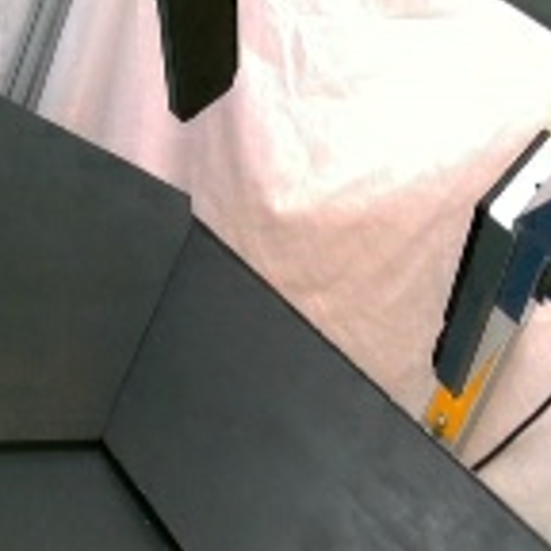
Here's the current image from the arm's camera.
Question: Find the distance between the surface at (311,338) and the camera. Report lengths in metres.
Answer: approximately 0.561 m

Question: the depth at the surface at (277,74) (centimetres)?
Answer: approximately 73.1 cm

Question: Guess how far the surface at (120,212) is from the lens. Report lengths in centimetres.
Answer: approximately 56.9 cm

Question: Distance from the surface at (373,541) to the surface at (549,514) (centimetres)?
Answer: approximately 19.5 cm

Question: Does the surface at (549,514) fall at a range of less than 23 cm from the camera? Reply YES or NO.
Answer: NO

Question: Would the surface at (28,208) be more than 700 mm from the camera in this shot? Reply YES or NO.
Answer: NO

